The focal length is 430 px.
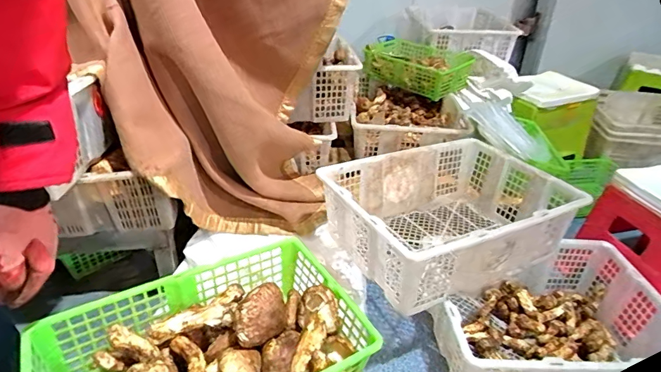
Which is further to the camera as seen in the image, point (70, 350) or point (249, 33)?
point (249, 33)

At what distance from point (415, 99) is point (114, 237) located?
3.346 feet

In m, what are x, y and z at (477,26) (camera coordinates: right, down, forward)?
(0.569, -0.621, 1.661)

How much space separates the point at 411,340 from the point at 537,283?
43.1 cm

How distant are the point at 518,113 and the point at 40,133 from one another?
4.676 feet

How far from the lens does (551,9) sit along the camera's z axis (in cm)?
193.9

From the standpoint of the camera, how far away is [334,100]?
1148 millimetres

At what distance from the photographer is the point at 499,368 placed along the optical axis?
734mm

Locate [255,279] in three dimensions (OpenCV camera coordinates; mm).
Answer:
(-106, 132, 603)

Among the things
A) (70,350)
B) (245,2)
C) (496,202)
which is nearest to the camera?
(70,350)

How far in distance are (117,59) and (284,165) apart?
0.439 metres

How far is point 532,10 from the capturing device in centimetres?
214.9

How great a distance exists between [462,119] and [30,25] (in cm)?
110.2

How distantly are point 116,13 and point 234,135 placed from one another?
12.28 inches

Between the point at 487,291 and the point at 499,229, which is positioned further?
the point at 487,291

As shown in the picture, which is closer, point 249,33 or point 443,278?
point 443,278

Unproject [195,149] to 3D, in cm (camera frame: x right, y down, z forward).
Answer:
(-28.7, -7.8, 91.2)

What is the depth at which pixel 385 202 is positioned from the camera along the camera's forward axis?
3.456ft

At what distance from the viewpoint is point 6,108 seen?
1.144 feet

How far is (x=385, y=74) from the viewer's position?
1.451 metres

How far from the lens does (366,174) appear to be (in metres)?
1.014

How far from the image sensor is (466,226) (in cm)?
105.5

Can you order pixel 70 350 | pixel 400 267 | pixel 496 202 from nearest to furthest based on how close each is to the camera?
pixel 70 350
pixel 400 267
pixel 496 202
